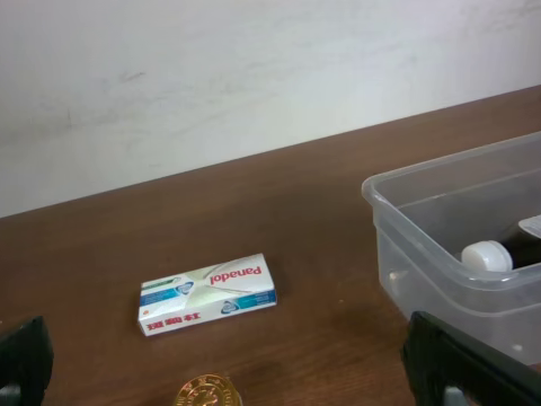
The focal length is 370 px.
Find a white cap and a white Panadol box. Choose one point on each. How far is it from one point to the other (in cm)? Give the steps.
White cap: at (487, 257), depth ≈ 28.7 cm
White Panadol box: at (206, 294), depth ≈ 32.6 cm
Difference across the image ≈ 22.8 cm
Depth difference = 32.6 − 28.7 = 3.9 cm
Straight-line distance = √(difference across the image² + depth difference²) = √(22.8² + 3.9²) = 23.1 cm
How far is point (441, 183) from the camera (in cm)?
31.6
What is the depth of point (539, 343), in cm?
24.1
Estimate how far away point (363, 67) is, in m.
0.598
